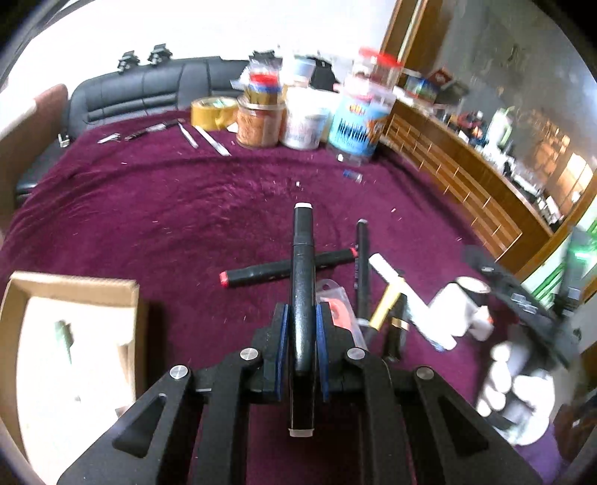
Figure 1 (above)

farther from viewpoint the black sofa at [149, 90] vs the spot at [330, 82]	the spot at [330, 82]
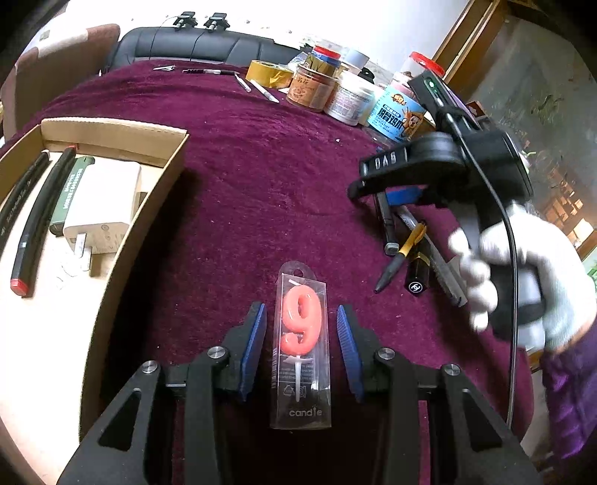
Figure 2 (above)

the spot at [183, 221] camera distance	14 cm
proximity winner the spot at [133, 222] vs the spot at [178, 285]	the spot at [133, 222]
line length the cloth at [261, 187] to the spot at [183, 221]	8 cm
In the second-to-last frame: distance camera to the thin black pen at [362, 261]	25 cm
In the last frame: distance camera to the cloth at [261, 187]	19 cm
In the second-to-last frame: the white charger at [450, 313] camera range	21 cm
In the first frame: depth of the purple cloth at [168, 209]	25 cm
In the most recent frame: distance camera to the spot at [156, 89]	25 cm
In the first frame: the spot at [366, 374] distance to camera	7 cm
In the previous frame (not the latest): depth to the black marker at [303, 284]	12 cm
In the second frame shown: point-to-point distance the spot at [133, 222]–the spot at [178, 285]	4 cm
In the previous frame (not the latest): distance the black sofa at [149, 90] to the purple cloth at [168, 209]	122 cm
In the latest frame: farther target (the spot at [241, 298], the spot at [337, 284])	the spot at [337, 284]
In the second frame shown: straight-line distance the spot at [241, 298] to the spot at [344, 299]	7 cm
